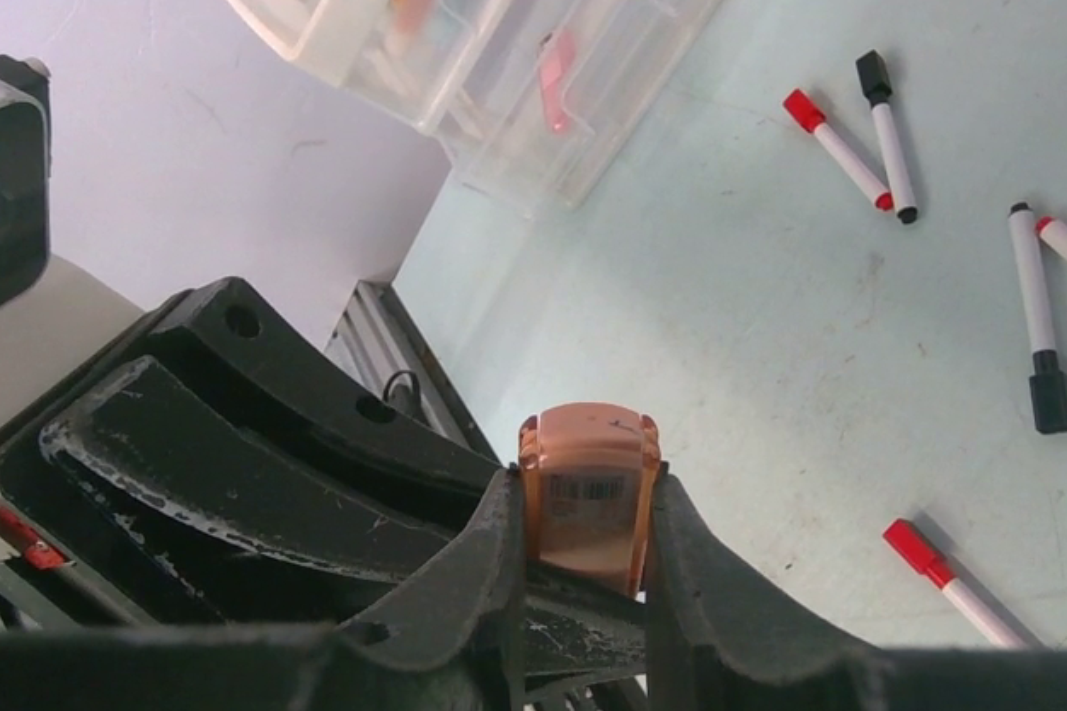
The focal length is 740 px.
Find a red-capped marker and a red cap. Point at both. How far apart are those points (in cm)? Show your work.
Red-capped marker: pixel (803, 109), depth ~ 42.2 cm
Red cap: pixel (922, 558), depth ~ 31.5 cm
Gap across the image ~ 23.6 cm
Depth gap = 42.2 - 31.5 = 10.7 cm
Total distance = sqrt(gap across the image**2 + depth gap**2) = sqrt(23.6**2 + 10.7**2) = 25.9 cm
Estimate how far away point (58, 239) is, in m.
0.693
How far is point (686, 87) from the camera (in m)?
0.521
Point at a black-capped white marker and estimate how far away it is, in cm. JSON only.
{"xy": [873, 75], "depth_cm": 39.1}
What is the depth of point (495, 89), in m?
0.497
